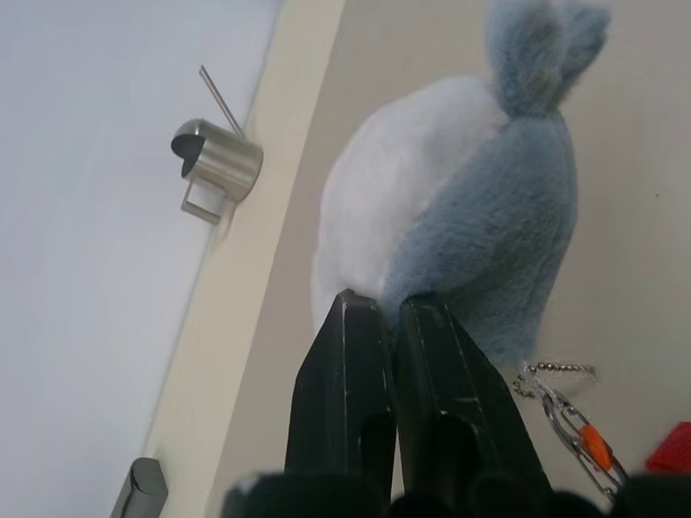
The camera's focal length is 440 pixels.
I'm wondering how far the surface at [532, 10] is from the surface at [543, 295]. Use mm.
around 61 millimeters

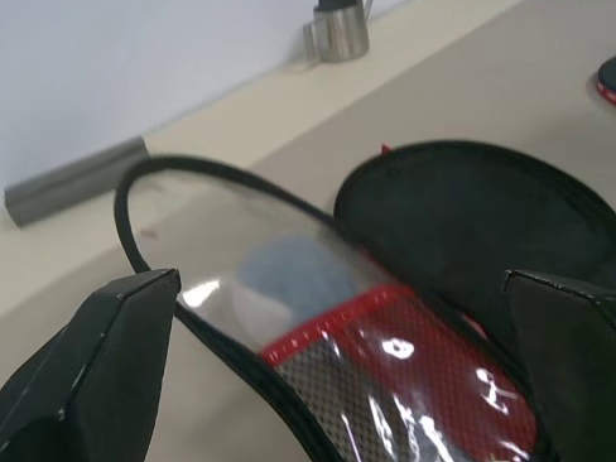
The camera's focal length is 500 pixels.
I'm wondering how far the surface at [383, 299] is from the surface at [120, 428]. Use mm.
around 218 millimeters

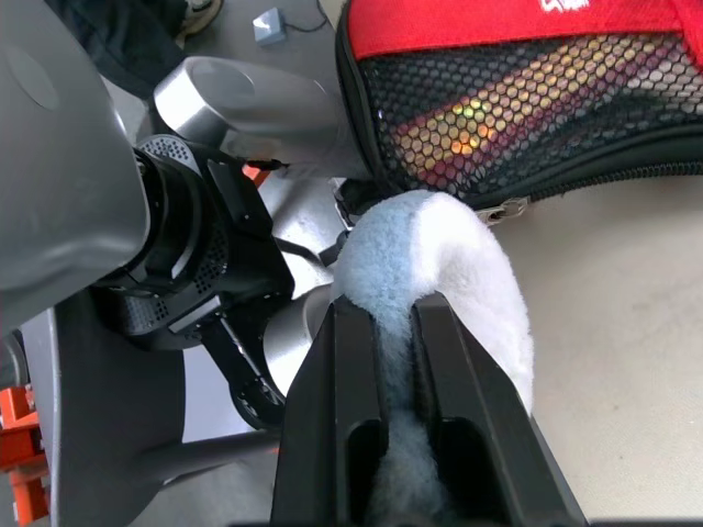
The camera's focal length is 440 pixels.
I'm wondering how far the surface at [175, 220] is from the surface at [400, 317]. Use mm.
around 178 millimeters

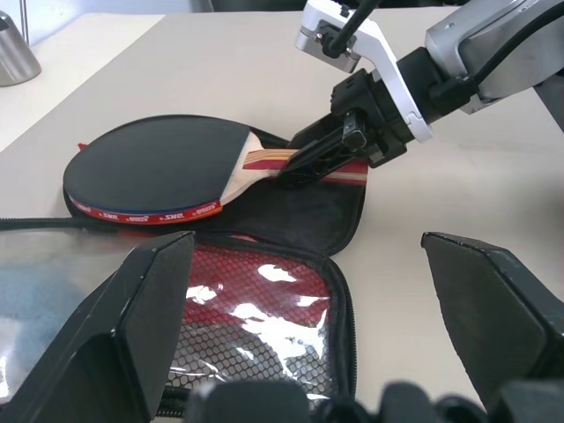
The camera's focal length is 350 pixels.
I'm wondering how far the surface at [207, 224] is from the surface at [337, 214]. Use mm.
around 100 millimeters

